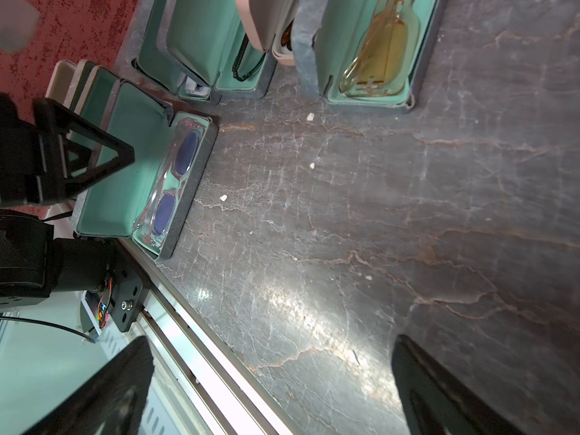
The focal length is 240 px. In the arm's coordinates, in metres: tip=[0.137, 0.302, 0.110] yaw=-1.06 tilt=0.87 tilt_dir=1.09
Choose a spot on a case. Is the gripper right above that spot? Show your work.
Case: at (323, 26)
Spot straight below the gripper: (346, 318)
Offset right in the picture: about 0.018 m, ignoring height (the point only appears left of the landing spot because of the viewpoint)
Offset up in the picture: about 0.161 m
Picture right, in the arm's axes = (cos(yaw), sin(yaw)) = (cos(-1.06), sin(-1.06)) = (0.489, -0.872)
Picture up, in the arm's axes = (-sin(yaw), cos(yaw)) = (0.872, 0.489)
Move = offset right * picture right + offset up * picture up = 0.018 * (0.489, -0.872) + 0.161 * (0.872, 0.489) = (0.149, 0.063) m
New position = tip + move = (0.137, 0.302) + (0.149, 0.063) = (0.286, 0.365) m
Distance to move = sqrt(0.149^2 + 0.063^2) = 0.162 m
Lined up (within 0.02 m)? 0.162 >= 0.02, so no
